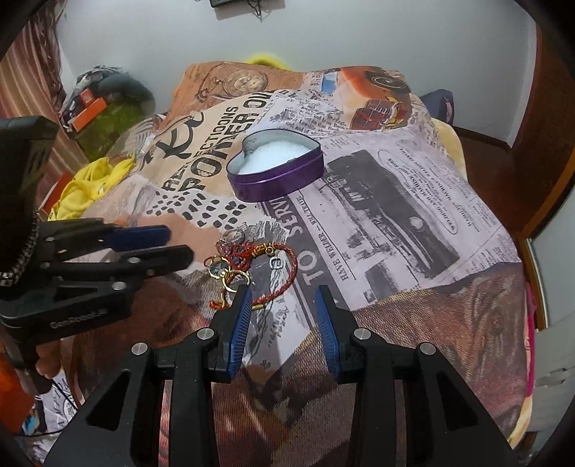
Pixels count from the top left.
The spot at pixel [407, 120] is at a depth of 12 in.
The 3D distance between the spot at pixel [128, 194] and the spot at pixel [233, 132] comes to 7 in.
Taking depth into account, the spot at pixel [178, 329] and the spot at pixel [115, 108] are 68 in apart.
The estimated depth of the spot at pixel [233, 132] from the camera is 12 in.
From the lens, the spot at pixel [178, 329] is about 5 in away.
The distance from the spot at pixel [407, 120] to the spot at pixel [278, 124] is 9 in.
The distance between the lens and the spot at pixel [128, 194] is 9 in.
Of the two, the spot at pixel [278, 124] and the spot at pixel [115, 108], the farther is the spot at pixel [115, 108].
